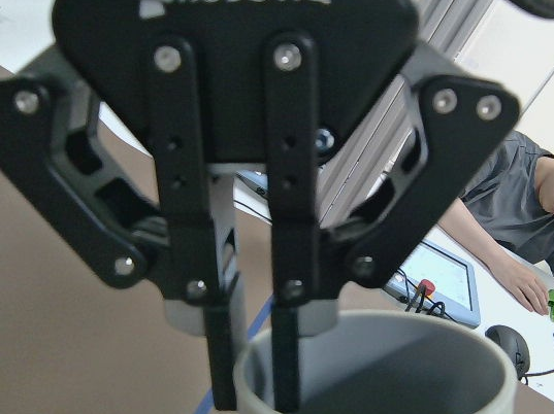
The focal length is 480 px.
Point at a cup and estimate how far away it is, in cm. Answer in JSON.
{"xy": [397, 385], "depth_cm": 17.3}
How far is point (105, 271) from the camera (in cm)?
12.4
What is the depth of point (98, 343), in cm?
40.2
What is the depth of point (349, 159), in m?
0.556
